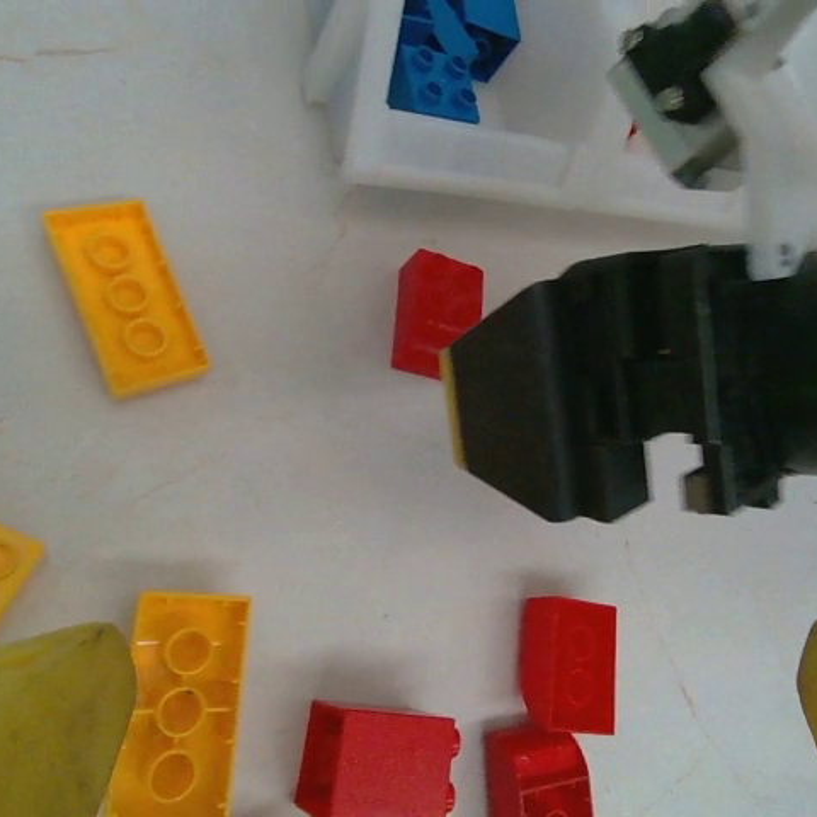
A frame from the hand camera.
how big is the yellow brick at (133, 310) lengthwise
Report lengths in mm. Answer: 65 millimeters
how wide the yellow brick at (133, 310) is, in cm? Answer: 3 centimeters
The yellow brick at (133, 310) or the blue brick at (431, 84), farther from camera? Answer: the blue brick
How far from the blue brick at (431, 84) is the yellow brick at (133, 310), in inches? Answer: 6 inches
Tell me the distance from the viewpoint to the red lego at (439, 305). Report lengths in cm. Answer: 27 centimeters
